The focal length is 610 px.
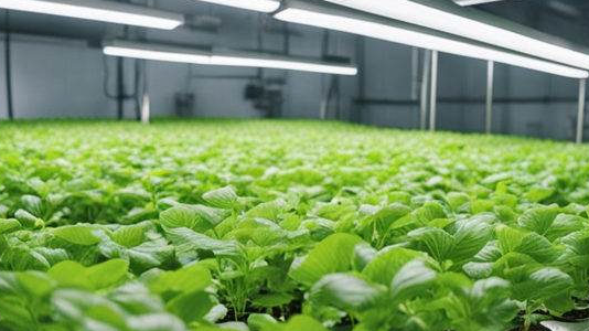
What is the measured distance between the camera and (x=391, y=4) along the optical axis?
2.12 m

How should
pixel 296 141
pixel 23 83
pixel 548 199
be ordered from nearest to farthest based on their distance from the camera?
pixel 548 199 → pixel 296 141 → pixel 23 83

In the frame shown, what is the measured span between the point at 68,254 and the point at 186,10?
865 centimetres

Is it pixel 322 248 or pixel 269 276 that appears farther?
pixel 269 276

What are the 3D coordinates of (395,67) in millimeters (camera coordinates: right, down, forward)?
(1952, -1872, 12105)

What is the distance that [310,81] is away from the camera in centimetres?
1182

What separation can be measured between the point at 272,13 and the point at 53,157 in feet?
3.92

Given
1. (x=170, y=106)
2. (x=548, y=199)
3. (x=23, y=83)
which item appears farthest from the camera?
(x=170, y=106)

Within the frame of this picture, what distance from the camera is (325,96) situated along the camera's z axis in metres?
11.8

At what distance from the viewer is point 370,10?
217 centimetres

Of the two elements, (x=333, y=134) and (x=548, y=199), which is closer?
(x=548, y=199)

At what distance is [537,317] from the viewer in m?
1.05

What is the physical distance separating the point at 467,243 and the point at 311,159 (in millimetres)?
2192

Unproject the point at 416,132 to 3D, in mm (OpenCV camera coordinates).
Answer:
(1361, -354, 6934)

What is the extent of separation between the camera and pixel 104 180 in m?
1.98

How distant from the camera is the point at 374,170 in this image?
2.53 meters

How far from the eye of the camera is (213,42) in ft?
33.5

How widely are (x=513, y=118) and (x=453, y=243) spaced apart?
10509mm

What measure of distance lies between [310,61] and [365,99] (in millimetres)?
6226

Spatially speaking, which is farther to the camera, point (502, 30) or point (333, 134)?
point (333, 134)

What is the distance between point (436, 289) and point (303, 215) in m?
0.63

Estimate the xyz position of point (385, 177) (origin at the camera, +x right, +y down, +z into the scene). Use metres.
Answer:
(0.35, 0.05, 2.38)

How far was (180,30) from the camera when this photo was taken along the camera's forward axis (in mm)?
9615
